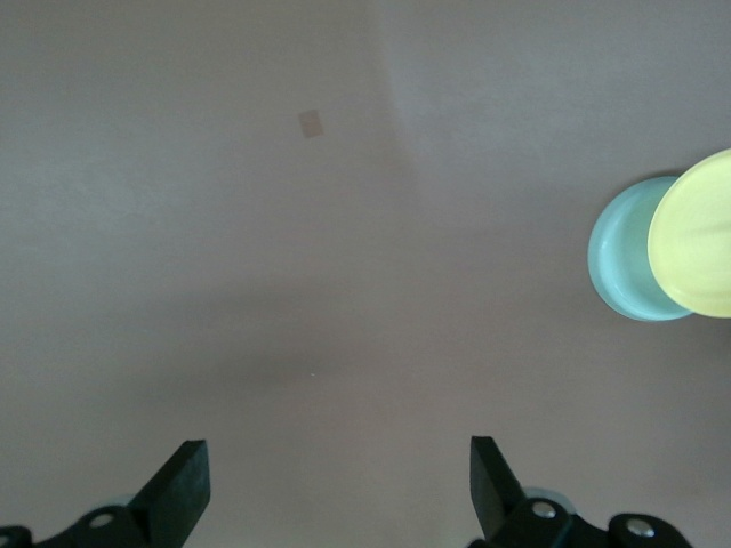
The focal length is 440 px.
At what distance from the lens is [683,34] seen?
500 mm

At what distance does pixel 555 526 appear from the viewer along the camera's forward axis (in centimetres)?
9.7

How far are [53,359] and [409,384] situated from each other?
1.581 feet

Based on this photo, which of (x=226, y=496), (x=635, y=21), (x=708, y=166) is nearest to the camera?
(x=708, y=166)

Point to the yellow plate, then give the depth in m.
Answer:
[699, 235], 0.398 m

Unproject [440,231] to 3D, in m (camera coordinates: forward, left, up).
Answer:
(0.549, -0.088, 0.059)

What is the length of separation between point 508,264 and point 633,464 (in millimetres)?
337

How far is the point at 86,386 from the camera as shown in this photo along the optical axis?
60.0 cm

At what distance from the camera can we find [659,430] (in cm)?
59.5

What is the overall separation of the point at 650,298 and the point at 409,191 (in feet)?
1.011

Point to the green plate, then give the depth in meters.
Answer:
[621, 251], 0.514 meters

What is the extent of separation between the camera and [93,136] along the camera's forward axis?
0.535 meters

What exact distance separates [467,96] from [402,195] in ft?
0.451

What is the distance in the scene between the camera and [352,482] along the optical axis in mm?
619

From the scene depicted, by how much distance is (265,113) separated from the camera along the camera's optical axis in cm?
52.6

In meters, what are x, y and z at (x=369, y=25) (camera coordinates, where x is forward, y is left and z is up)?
(0.504, 0.000, 0.291)

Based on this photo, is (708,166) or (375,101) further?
(375,101)

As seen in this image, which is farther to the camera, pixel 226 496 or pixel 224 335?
pixel 226 496

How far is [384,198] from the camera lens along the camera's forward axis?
1.780 feet
